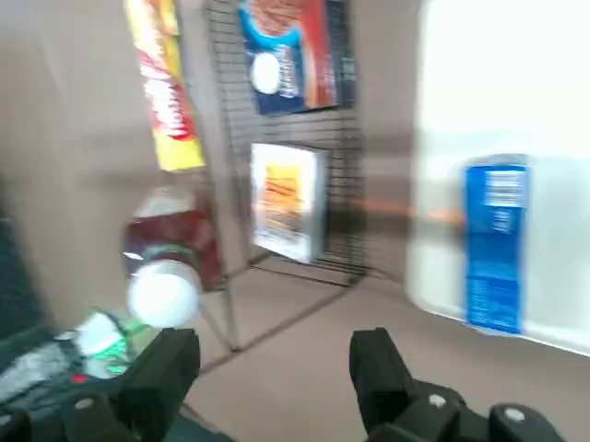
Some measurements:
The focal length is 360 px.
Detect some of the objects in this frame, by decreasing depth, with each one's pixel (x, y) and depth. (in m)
1. black wire rack: [342, 263], 0.529 m
2. blue and red box: [300, 57], 0.401 m
3. white plastic tray: [497, 76], 0.351 m
4. blue box: [497, 187], 0.328 m
5. yellow and red packet: [153, 24], 0.301 m
6. bottle with white cap: [171, 254], 0.242 m

